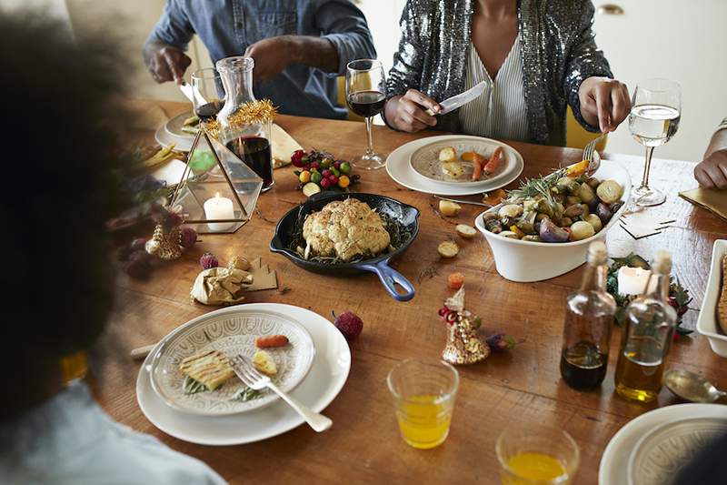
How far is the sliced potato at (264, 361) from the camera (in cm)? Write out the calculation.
Opposite edges: (254, 353), (276, 373)
Physical size ≈ 4.7 cm
Size in pixels = √((276 - 254)² + (373 - 353)²) = 30 px
Focal length ≈ 630 px
Distance = focal length × physical size / size in pixels = 630 × 4.7 / 30 = 98.7 cm
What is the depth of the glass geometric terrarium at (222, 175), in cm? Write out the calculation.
Opposite edges: (185, 165), (250, 218)
Physical size ≈ 19.4 cm
Size in pixels = √((250 - 185)² + (218 - 165)²) = 84 px
Distance = focal length × physical size / size in pixels = 630 × 19.4 / 84 = 145.5 cm
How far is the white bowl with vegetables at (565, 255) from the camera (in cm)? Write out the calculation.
Opposite edges: (488, 248), (631, 187)
Physical size ≈ 29.5 cm
Size in pixels = √((631 - 488)² + (248 - 187)²) = 155 px
Distance = focal length × physical size / size in pixels = 630 × 29.5 / 155 = 119.9 cm
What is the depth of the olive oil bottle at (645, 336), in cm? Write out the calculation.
Opposite edges: (661, 250), (637, 402)
Physical size ≈ 21.1 cm
Size in pixels = √((661 - 637)² + (402 - 250)²) = 154 px
Distance = focal length × physical size / size in pixels = 630 × 21.1 / 154 = 86.3 cm
